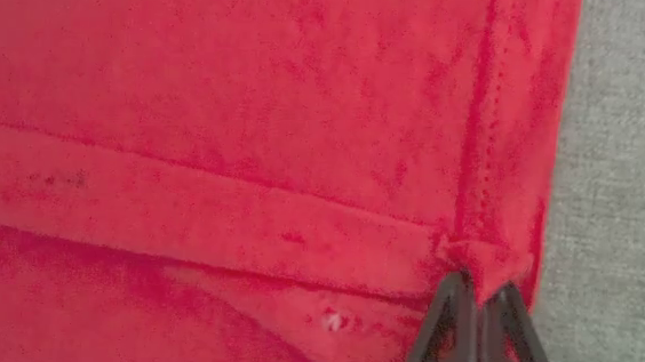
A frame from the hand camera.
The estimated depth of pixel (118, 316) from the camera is 4.6 inches.
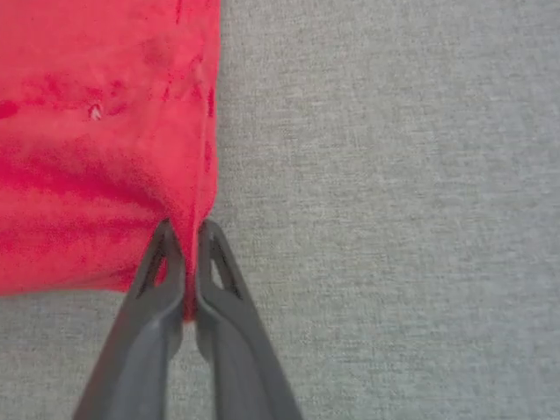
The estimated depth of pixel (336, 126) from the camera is 6.7 inches.
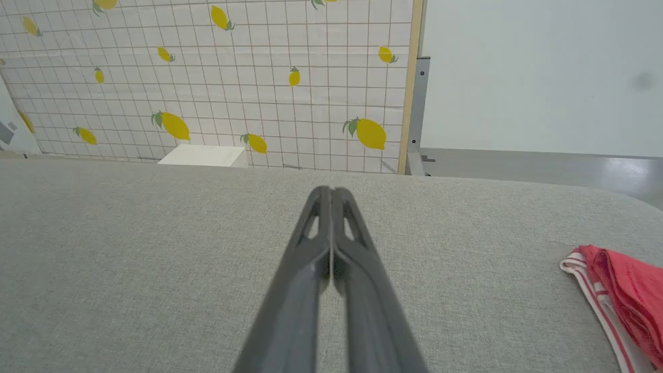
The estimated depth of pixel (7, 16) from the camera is 34.4 inches.
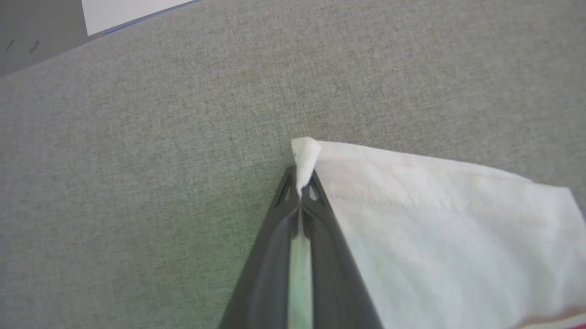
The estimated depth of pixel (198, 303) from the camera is 4.4 inches.
